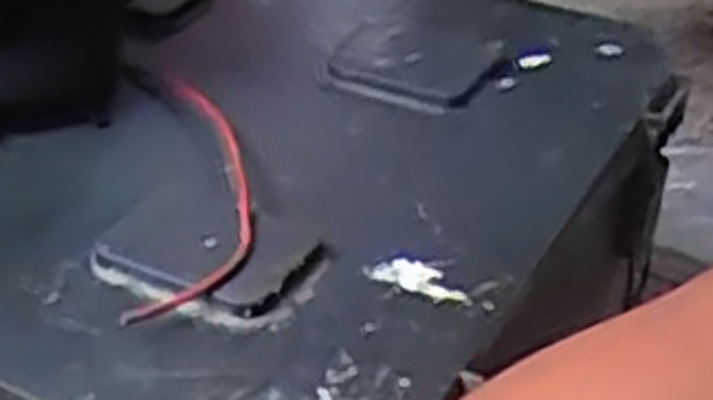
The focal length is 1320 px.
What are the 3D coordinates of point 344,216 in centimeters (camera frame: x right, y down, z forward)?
(-0.5, 0.6, 50.1)

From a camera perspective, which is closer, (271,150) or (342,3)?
(271,150)

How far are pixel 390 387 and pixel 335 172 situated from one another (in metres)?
0.135

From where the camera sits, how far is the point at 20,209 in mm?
486

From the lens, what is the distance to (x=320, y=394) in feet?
1.367

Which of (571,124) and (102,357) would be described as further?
(571,124)

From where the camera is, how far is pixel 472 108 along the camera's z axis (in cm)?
58.4

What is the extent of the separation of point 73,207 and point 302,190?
0.090 metres

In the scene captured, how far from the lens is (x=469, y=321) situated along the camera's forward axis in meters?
0.458

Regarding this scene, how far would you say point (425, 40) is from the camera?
626 mm

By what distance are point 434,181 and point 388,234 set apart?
0.048 m

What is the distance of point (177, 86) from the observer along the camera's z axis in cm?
57.4

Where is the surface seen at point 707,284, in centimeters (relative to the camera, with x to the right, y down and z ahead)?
(8.6, 2.1, 33.1)

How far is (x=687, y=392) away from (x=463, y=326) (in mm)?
161

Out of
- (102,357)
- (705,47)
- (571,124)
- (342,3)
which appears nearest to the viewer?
(102,357)

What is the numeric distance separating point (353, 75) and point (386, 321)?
0.177 meters

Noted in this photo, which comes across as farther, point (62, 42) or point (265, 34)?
point (265, 34)

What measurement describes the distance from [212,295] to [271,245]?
0.034 meters

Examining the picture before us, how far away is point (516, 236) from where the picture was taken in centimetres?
49.6

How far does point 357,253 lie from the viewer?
1.579 ft

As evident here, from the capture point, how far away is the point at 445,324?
456 millimetres

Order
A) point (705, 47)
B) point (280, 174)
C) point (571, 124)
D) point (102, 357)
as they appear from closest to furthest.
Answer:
point (102, 357)
point (280, 174)
point (571, 124)
point (705, 47)

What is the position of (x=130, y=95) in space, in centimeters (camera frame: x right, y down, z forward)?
(-9.7, -4.5, 56.3)
